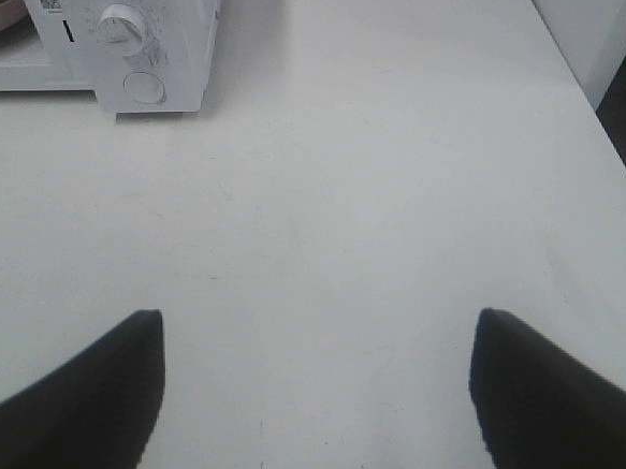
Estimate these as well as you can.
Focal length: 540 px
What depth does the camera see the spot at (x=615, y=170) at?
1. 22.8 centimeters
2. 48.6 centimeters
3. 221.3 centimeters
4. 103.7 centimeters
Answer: 2.
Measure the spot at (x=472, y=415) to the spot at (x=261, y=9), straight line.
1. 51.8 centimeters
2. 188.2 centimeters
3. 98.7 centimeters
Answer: 1.
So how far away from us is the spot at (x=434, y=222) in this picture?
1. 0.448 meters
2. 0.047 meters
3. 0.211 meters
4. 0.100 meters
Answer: 1.
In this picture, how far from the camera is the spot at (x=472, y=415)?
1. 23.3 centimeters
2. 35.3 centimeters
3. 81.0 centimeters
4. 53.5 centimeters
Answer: 2.
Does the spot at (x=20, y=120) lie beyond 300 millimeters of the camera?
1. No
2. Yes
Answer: 2.
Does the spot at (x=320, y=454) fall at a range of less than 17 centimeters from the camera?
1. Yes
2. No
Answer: 2.
